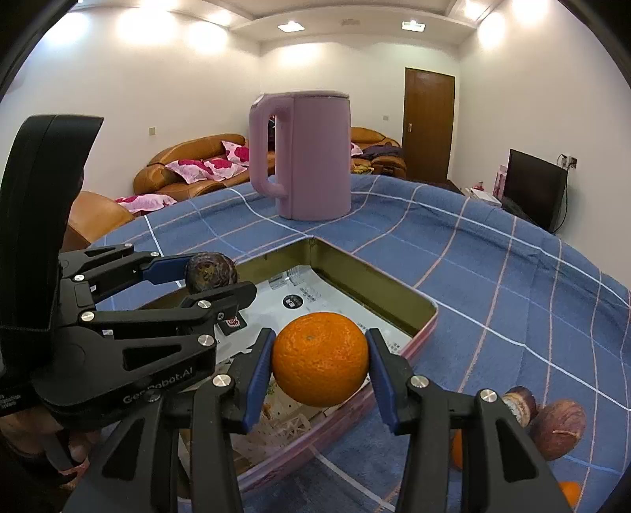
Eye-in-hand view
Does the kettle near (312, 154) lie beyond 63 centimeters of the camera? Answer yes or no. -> No.
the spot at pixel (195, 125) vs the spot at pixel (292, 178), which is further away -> The spot at pixel (195, 125).
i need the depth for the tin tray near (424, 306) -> 16.8 centimeters.
